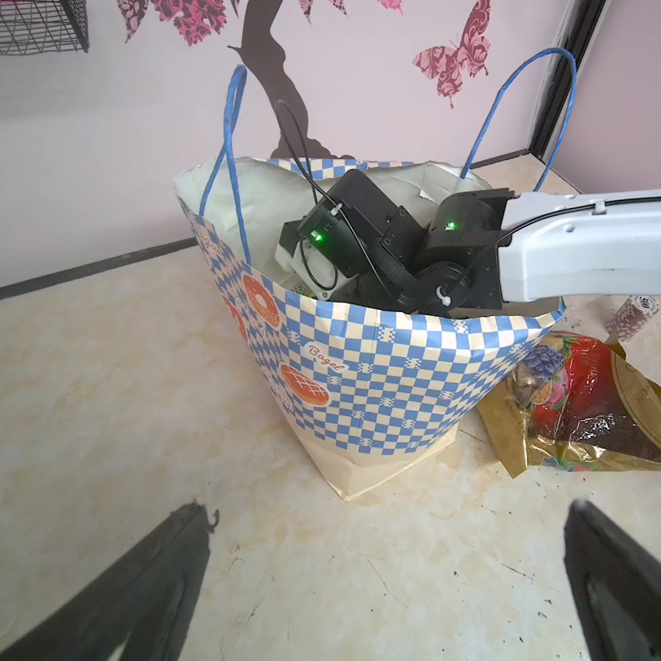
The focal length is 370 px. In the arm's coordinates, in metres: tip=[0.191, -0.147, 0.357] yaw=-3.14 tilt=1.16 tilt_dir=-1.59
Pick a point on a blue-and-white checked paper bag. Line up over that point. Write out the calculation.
Blue-and-white checked paper bag: pixel (378, 379)
Spot straight below the gripper: (365, 609)
Error right in the image ≈ 0.004 m
Error up in the image ≈ 0.115 m
Image right, in the arm's axes = (cos(yaw), sin(yaw)) = (cos(-3.14), sin(-3.14)) = (-1.000, -0.002)
Image up, in the arm's axes = (-sin(yaw), cos(yaw)) = (0.002, -1.000)
Move = error right × image right + error up × image up = 0.004 × (-1.000, -0.002) + 0.115 × (0.002, -1.000) = (-0.004, -0.115) m
Target = tip + move = (0.191, -0.147) + (-0.004, -0.115) = (0.187, -0.262) m
Length of the move = √((-0.004)² + (-0.115)²) = 0.115 m
Lined up already (within 0.02 m)? 0.115 ≥ 0.02, so no
